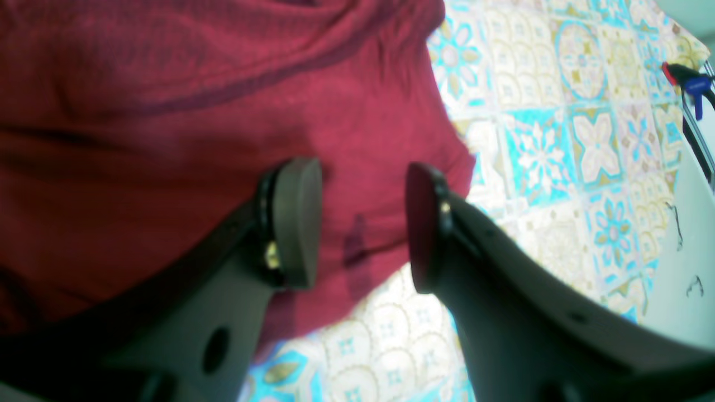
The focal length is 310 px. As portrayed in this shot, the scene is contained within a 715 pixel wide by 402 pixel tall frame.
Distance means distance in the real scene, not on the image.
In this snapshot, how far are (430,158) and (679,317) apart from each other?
1.247 ft

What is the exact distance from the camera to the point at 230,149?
0.164 metres

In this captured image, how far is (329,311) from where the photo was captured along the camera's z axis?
0.177 meters

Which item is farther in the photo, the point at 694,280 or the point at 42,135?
the point at 694,280

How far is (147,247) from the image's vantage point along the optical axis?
0.472 ft

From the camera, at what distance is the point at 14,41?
0.129 metres

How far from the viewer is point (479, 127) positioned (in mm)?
245

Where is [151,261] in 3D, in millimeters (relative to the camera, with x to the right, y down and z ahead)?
(-98, 28, 144)

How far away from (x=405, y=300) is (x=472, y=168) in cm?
11.3

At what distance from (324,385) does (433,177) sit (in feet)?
0.474

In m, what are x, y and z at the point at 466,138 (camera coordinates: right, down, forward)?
(0.084, -0.049, 0.237)

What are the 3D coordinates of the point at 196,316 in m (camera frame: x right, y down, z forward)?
(-0.032, 0.023, 0.060)

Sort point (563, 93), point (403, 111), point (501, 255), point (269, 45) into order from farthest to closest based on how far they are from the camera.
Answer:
point (563, 93) → point (403, 111) → point (269, 45) → point (501, 255)

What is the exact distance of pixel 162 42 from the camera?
0.503 feet

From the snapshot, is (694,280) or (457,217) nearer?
(457,217)

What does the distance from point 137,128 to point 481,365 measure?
0.173 metres

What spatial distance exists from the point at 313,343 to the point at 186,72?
161mm

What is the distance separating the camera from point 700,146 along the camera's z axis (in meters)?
0.421

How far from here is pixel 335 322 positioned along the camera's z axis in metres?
0.179

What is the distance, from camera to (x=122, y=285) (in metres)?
0.138

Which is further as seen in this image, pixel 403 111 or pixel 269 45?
pixel 403 111

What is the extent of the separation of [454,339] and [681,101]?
1.582 ft

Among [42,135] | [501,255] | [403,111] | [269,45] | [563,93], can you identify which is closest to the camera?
[501,255]
